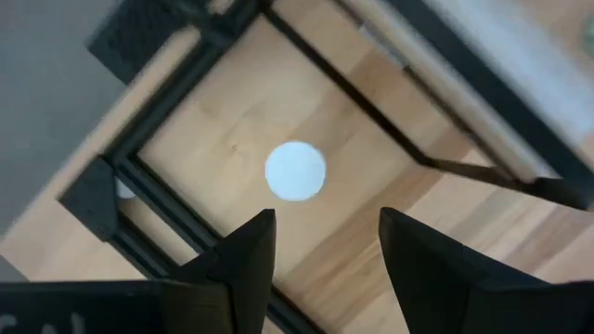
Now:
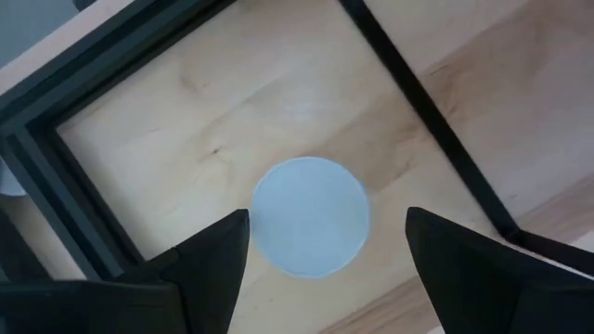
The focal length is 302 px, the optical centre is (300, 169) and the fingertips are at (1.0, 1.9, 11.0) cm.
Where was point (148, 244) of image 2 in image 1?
[211, 216]
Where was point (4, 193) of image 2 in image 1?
[123, 198]
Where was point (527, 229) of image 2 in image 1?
[434, 156]
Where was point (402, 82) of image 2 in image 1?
[337, 81]
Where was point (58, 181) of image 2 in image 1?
[150, 184]
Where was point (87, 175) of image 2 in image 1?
[163, 180]
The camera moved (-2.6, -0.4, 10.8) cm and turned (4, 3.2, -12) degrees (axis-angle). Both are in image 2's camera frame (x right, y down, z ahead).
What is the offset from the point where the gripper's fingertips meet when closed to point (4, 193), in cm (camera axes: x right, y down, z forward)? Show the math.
Same point in image 1: (123, 198)
Lens distortion: small
Corrected for the turn = (123, 198) rotated by (-4, -3.2, 12) degrees = (94, 180)
Shift in x = 94 - 4 = 90 px
Pixels from centre = 94 - 300 = -206 px
Depth = (focal length * move right - pixels from centre * move ahead) / shift = (302 * (-2.6) - (-206) * 10.8) / 90 = (-785.2 - (-2224.8)) / 90 = 1439.6 / 90 = 16.0 cm
Right of the camera: about -15.9 cm
Down from the camera: about 1.3 cm
From the fingertips = (right, down, depth) - fingertips = (-15.9, 1.3, 16.0) - (1.0, 1.9, 11.0) = (-16.9, -0.6, 5.0) cm
Would closing now pinch that exact spot? no
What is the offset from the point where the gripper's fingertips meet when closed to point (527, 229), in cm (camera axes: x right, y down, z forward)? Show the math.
Same point in image 1: (434, 156)
Lens distortion: small
Corrected for the turn = (434, 156) rotated by (-4, -3.2, 12) degrees = (412, 203)
Shift in x = 412 - 527 = -115 px
Pixels from centre = 412 - 300 = 112 px
Depth = (focal length * move right - pixels from centre * move ahead) / shift = (302 * (-2.6) - 112 * 10.8) / (-115) = (-785.2 - 1209.6) / (-115) = -1994.8 / (-115) = 17.3 cm
Right of the camera: about 13.2 cm
Down from the camera: about 3.5 cm
From the fingertips = (right, down, depth) - fingertips = (13.2, 3.5, 17.3) - (1.0, 1.9, 11.0) = (12.2, 1.6, 6.3) cm
Would closing now pinch that exact spot? no
